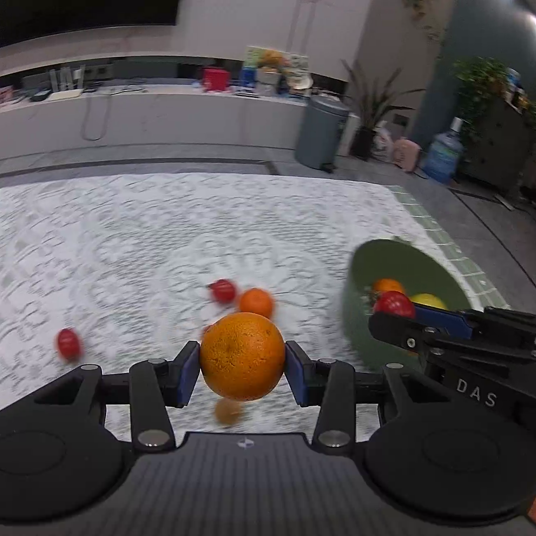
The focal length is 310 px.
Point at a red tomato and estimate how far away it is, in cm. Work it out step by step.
Location: (224, 290)
Edge pixels: (218, 279), (229, 304)
Apparent span = sqrt((229 - 218)^2 + (304 - 279)^2) = 27 px
Real span: about 3.2 cm
Depth = focal length * real span / apparent span = 310 * 3.2 / 27 = 36.7 cm
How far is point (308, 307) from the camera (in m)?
0.394
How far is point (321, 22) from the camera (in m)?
1.421
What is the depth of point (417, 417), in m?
0.061
